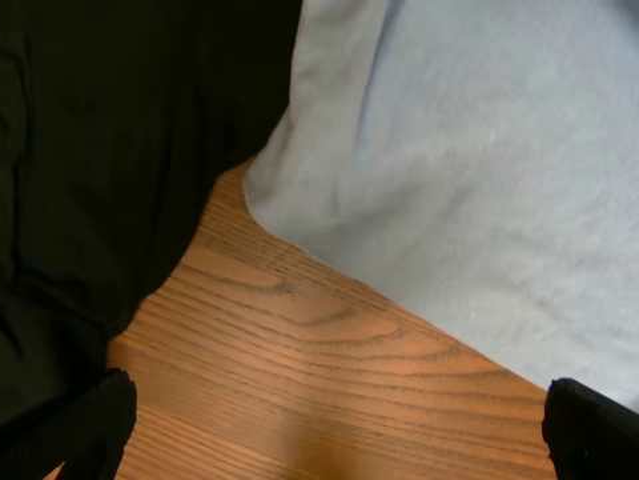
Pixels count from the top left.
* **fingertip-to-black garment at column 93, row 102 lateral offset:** Left: 114mm.
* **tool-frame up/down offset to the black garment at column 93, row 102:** Up: 43mm.
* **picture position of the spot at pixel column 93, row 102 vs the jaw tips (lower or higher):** Higher.
